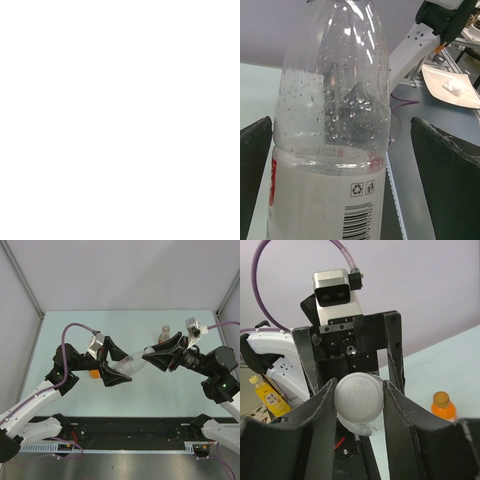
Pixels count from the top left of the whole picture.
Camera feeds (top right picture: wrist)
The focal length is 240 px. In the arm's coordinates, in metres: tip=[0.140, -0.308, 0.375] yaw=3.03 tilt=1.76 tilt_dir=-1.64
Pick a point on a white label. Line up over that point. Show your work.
White label: pixel (323, 203)
Where the gripper would land: (340, 123)
Error right in the image ≈ -0.008 m
Error up in the image ≈ -0.052 m
Image right, in the arm's axes = (cos(yaw), sin(yaw)) = (cos(3.03), sin(3.03)) = (-0.994, 0.111)
Image up, in the arm's axes = (-sin(yaw), cos(yaw)) = (-0.111, -0.994)
Move = error right × image right + error up × image up = -0.008 × (-0.994, 0.111) + (-0.052) × (-0.111, -0.994) = (0.014, 0.051) m
Goal = tip + move = (0.140, -0.308) + (0.014, 0.051) = (0.154, -0.257) m
Length of the move = √(0.014² + 0.051²) = 0.053 m
Lined up before moving (within 0.02 m)? 0.053 ≥ 0.02, so no
